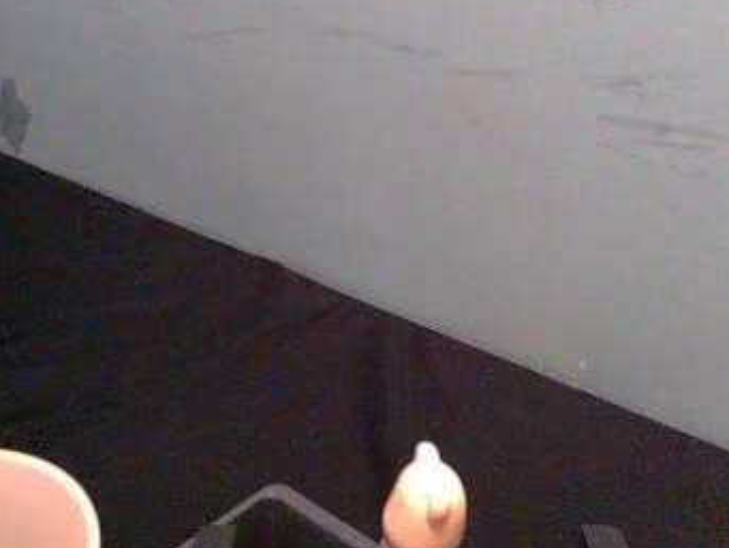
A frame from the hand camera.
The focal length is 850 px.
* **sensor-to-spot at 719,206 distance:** 403mm
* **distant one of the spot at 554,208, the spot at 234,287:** the spot at 234,287
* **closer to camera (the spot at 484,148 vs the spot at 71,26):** the spot at 484,148
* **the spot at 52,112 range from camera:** 776mm
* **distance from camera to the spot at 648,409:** 467mm
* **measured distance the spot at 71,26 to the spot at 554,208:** 458mm
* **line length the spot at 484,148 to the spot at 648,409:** 173mm
